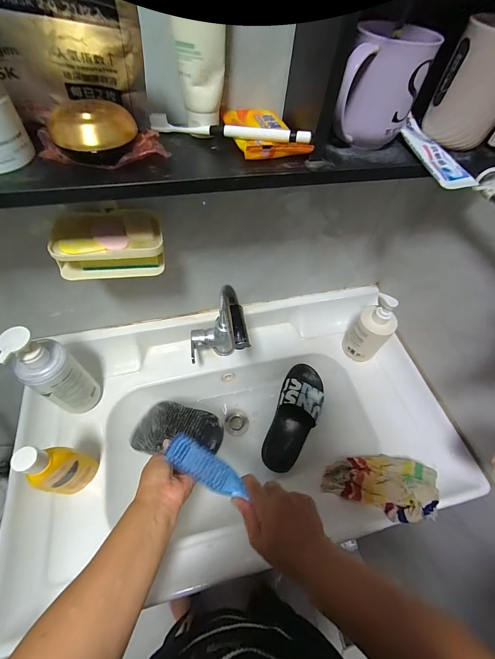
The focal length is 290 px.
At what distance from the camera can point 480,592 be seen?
0.61 m

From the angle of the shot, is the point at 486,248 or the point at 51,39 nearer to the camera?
the point at 51,39

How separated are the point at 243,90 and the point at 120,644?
0.60 meters

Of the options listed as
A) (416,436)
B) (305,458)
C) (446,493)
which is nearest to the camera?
(446,493)

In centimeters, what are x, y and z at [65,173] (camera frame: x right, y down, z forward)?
(-17.8, -15.2, 28.3)

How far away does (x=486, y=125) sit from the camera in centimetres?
33.1

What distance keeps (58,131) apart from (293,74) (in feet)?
0.85

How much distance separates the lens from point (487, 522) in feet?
1.90

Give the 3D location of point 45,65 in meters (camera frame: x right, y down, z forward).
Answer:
(-0.189, -0.246, 0.270)

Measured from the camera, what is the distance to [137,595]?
309 mm

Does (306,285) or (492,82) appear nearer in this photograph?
(492,82)

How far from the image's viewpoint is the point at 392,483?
51.3cm

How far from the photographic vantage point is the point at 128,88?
0.977 feet

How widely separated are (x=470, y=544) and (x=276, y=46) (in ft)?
3.10

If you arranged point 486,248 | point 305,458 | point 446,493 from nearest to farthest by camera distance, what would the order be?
point 486,248 < point 446,493 < point 305,458

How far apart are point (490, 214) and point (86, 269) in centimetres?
61.0

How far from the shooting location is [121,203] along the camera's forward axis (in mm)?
418

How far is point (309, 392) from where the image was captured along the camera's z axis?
2.162 ft

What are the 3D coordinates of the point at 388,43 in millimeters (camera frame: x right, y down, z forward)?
(129, -260, 264)

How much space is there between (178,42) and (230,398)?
67.7 cm

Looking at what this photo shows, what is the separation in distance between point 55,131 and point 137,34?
0.367 ft

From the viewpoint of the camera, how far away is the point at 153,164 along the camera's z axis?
0.30 metres

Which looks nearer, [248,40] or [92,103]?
[92,103]
